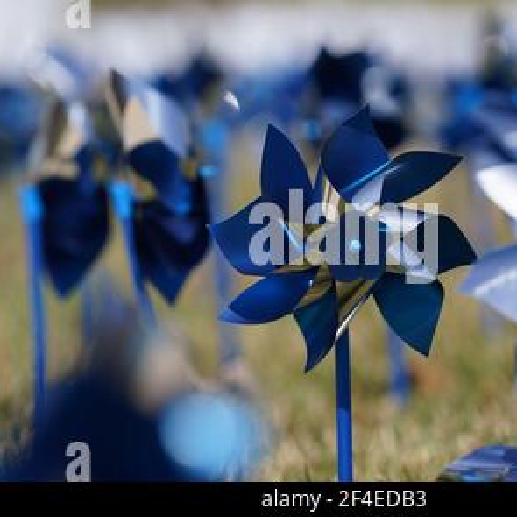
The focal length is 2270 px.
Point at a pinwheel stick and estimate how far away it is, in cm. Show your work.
Position in the image: (35, 293)
Edges: (32, 186), (41, 421)
Apparent span = √((41 - 32)² + (421 - 186)²) = 235 px
True span ≈ 15.4 cm
Depth = focal length · true span / apparent span = 2270 · 15.4 / 235 = 148.8 cm
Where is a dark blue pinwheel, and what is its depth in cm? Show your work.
Position in the image: (346, 267)
Edges: (339, 474), (353, 116)
Apparent span = √((353 - 339)² + (474 - 116)²) = 358 px
True span ≈ 17.2 cm
Depth = focal length · true span / apparent span = 2270 · 17.2 / 358 = 109.1 cm
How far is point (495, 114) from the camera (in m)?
1.47
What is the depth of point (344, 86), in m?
1.60
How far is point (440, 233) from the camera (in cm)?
109.7
